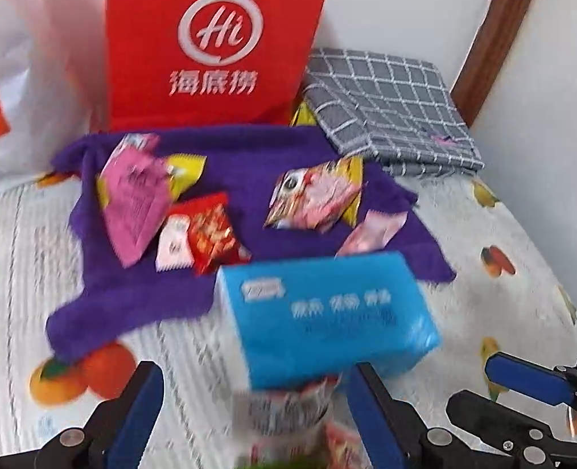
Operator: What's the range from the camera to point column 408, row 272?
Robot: Somewhere near 10.8 inches.
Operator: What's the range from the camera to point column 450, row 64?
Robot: Somewhere near 24.7 inches.
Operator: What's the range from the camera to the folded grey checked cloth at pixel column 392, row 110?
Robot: Somewhere near 19.9 inches.
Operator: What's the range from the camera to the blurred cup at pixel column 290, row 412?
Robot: Somewhere near 7.3 inches.
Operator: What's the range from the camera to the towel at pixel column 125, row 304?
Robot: Somewhere near 8.6 inches.
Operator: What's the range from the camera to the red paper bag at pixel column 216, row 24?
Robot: Somewhere near 11.8 inches.
